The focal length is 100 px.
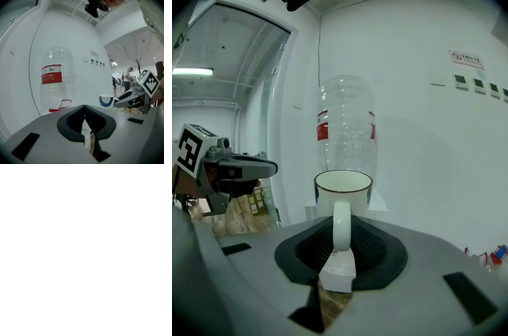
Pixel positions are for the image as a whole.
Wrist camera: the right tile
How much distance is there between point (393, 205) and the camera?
51.7cm

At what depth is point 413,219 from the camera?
459mm

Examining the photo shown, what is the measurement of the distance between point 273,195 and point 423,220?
1021mm

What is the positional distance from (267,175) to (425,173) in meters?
0.621

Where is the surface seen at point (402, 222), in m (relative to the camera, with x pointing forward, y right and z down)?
(0.494, 0.376, 0.328)

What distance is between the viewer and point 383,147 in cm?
51.0

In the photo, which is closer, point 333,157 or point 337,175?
point 337,175

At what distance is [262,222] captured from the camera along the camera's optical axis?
119.0cm

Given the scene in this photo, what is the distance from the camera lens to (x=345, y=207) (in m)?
0.100

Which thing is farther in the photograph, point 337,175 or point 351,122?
point 351,122

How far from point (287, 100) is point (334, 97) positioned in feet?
2.030

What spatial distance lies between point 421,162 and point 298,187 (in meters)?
0.910

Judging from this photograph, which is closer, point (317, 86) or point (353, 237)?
point (353, 237)

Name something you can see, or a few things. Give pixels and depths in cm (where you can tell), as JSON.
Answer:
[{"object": "cup", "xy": [344, 191]}, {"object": "bottle", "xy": [345, 125], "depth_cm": 30.7}]

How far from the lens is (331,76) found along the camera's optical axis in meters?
0.597

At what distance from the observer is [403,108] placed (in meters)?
0.421

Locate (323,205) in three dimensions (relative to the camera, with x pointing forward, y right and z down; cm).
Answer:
(11.0, -1.9, 4.4)

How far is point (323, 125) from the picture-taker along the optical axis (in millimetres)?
326
